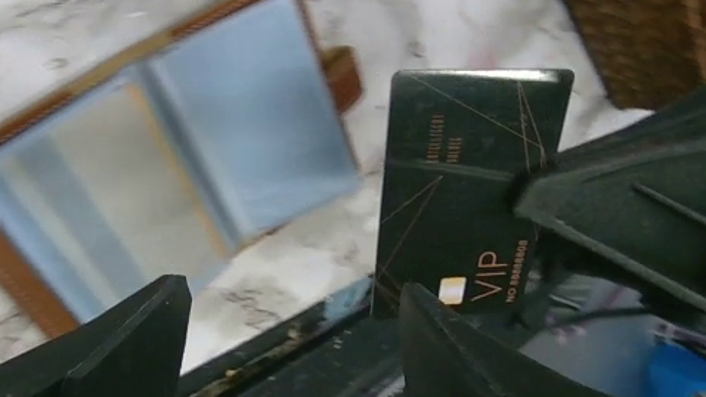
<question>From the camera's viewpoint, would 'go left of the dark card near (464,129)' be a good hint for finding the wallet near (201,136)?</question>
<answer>yes</answer>
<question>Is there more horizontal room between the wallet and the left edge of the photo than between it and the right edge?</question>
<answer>no</answer>
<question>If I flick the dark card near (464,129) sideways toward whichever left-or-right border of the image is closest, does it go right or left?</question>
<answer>right</answer>
